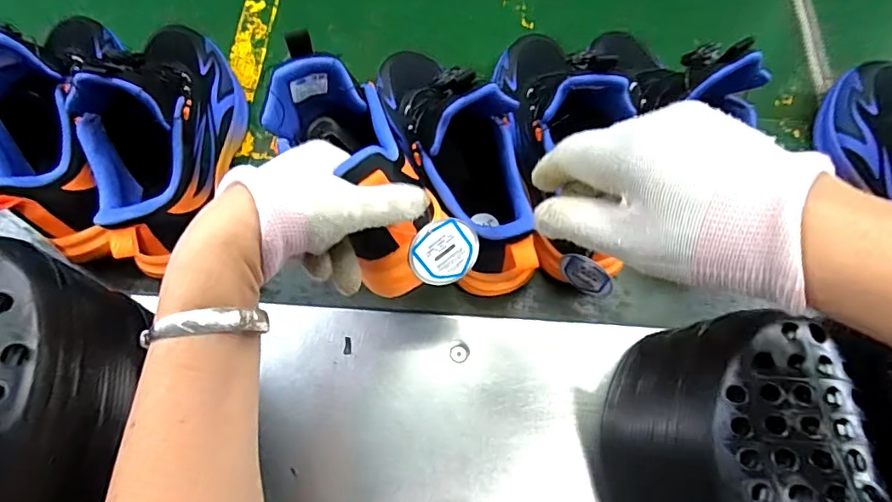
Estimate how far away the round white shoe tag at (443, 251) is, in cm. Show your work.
Edges: (409, 251), (479, 251)
Real size parallel to the image plane ≈ 4.8 cm
Size in the image = 479 − 409 = 70 px
Focal length ≈ 500 px
Depth = focal length × real size ÷ size in the image = 500 × 4.8 ÷ 70 = 34.3 cm
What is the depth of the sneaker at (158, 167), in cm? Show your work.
Edges: (161, 28), (160, 278)
Real size parallel to the image plane ≈ 21.9 cm
Size in the image = √((161 − 160)² + (278 − 28)²) = 250 px
Depth = focal length × real size ÷ size in the image = 500 × 21.9 ÷ 250 = 43.8 cm
